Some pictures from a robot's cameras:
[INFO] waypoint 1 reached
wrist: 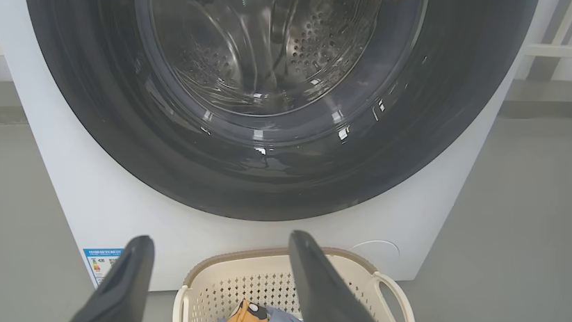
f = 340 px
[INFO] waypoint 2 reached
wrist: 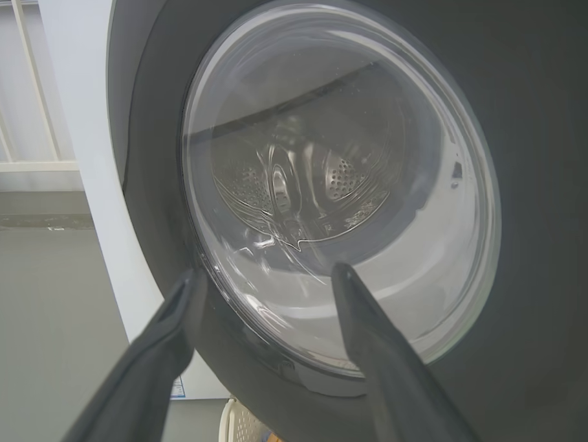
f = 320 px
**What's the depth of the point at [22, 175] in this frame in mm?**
about 1180 mm

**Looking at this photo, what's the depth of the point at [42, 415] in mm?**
about 529 mm

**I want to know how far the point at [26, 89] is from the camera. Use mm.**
about 979 mm

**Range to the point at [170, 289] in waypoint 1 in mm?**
about 560 mm

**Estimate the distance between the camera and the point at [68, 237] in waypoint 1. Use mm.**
about 643 mm

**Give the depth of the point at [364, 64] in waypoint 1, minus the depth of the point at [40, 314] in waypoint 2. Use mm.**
-305 mm

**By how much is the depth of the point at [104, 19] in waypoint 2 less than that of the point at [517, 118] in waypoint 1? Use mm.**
1095 mm

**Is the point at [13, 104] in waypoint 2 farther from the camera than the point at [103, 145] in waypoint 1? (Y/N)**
Y

